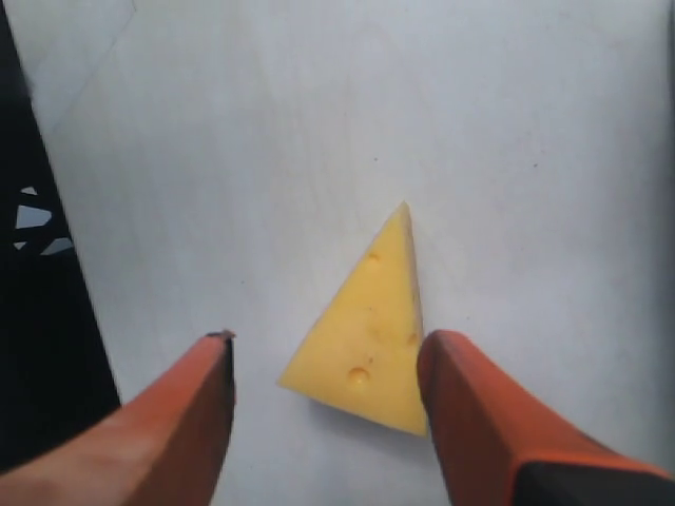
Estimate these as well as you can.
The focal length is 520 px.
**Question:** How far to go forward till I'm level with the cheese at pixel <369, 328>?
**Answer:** around 0.038 meters

